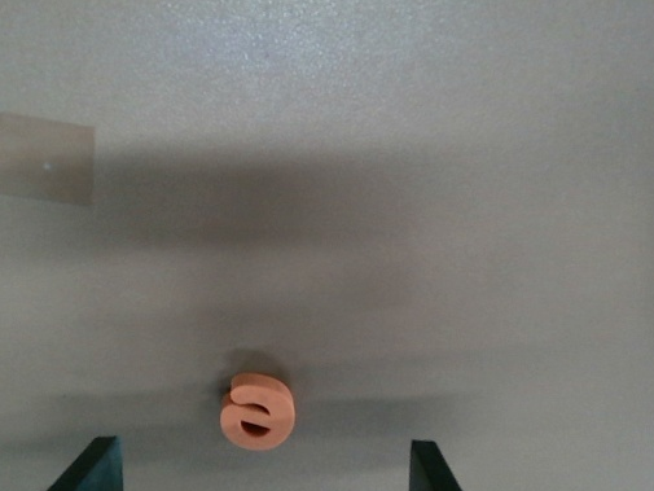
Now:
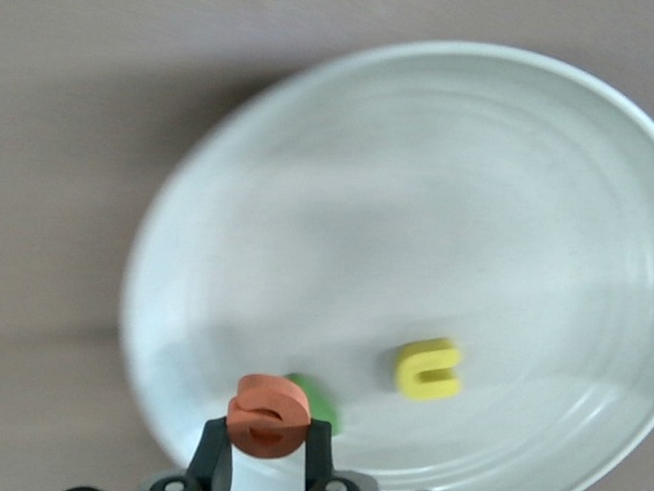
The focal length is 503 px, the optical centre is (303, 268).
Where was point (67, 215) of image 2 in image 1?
out of view
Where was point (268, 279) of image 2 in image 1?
out of view
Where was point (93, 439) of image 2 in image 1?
[633, 338]
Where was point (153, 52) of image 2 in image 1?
out of view
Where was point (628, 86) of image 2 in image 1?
out of view
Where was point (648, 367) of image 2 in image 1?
out of view
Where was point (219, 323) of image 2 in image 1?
out of view
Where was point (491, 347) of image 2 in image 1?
out of view
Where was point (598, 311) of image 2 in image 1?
out of view
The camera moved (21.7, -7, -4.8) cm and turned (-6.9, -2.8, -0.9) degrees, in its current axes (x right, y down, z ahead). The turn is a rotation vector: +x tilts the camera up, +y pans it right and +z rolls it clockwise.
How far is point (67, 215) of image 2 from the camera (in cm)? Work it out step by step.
Match in image 1: out of view, so can't triangulate
Estimated depth ≈ 17.7 cm
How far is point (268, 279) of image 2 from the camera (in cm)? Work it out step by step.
Match in image 1: out of view, so can't triangulate
Estimated depth ≈ 18.1 cm
